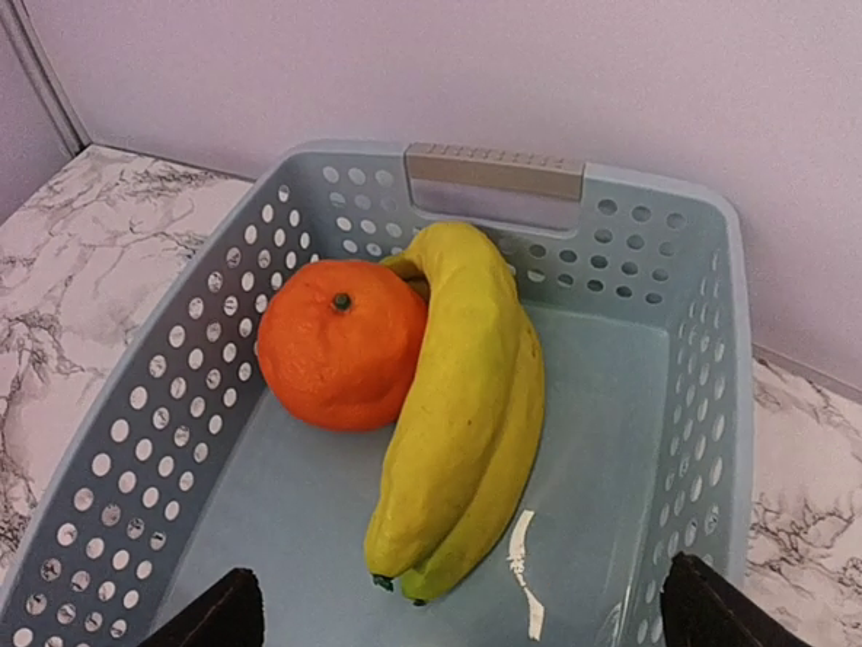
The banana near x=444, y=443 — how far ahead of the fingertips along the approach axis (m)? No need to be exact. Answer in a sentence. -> The forward distance from the fingertips along the tool axis to the banana near x=444, y=443 is 0.06 m.
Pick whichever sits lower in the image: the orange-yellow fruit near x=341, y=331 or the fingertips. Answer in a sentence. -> In the image, the fingertips appear lower than the orange-yellow fruit near x=341, y=331.
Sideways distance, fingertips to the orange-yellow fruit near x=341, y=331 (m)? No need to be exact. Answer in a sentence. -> I need to move sideways to line up with the orange-yellow fruit near x=341, y=331, and the move is 0.04 m left.
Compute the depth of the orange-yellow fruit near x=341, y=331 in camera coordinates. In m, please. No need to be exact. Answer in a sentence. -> The orange-yellow fruit near x=341, y=331 lies at roughly 0.18 m from the camera.
